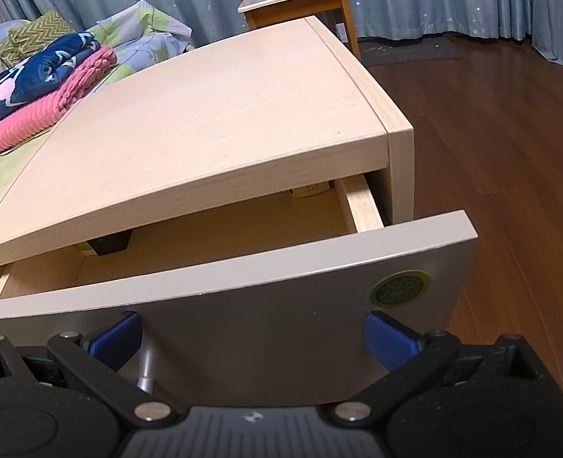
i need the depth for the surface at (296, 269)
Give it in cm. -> Maybe 11 cm.
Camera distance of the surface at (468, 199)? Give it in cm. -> Maybe 74 cm.
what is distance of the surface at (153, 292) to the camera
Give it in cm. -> That's 11 cm.
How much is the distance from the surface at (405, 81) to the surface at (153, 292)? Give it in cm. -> Approximately 135 cm.
